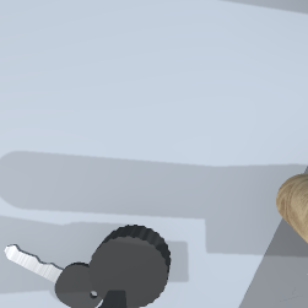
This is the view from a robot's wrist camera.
**distance from camera to the cap seen at (x=131, y=265)? (in millimeters)**
roughly 134 mm

**i need the depth for the surface at (x=90, y=71)
(in millimeters)**
roughly 146 mm

**Find the real distance, not the image one, between the surface at (x=277, y=6) and the key seen at (x=64, y=279). (in millimeters)**
roughly 155 mm

**What distance separates the key seen at (x=64, y=279) from the camera? (in millimeters)**
roughly 153 mm

**Given 100 mm, is the surface at (x=51, y=54) nearer the camera than that? Answer yes or no.**
no

**How far into the scene is the surface at (x=33, y=36), counting from the camera? (in millimeters)**
roughly 148 mm

**need distance the surface at (x=51, y=54) to the cap seen at (x=131, y=265)
(in millimeters)**
roughly 95 mm

**I need to know if the surface at (x=201, y=123) is closer than 83 mm to the camera. Answer yes or no.**
no

